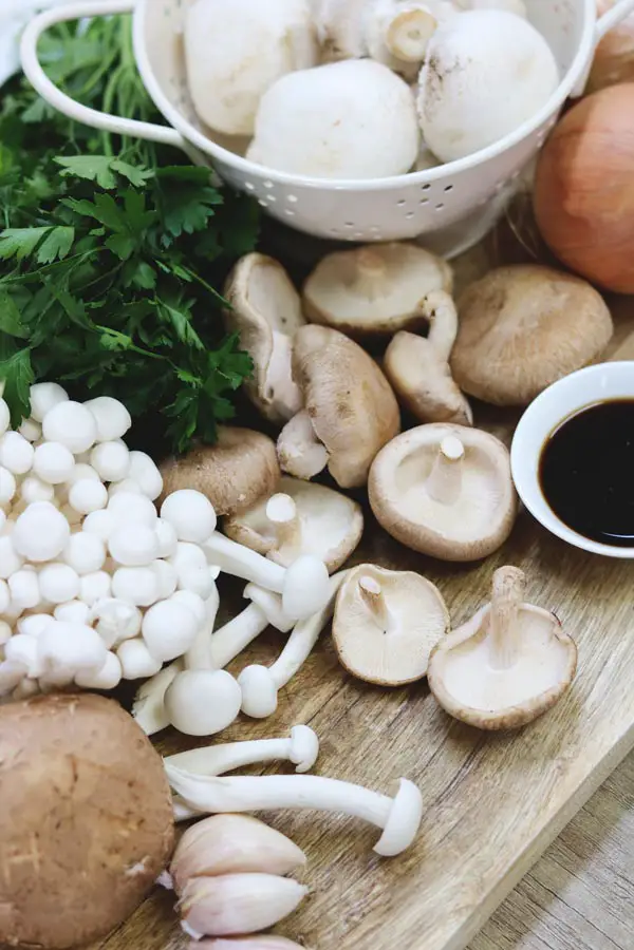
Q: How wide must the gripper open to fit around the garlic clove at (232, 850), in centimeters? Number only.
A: 1.5
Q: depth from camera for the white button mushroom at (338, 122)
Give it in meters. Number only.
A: 0.418
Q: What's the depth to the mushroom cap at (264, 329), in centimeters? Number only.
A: 42.8
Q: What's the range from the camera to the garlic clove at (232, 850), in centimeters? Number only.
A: 35.8
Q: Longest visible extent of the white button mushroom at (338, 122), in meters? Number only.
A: 0.047
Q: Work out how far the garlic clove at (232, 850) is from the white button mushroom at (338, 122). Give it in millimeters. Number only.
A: 207
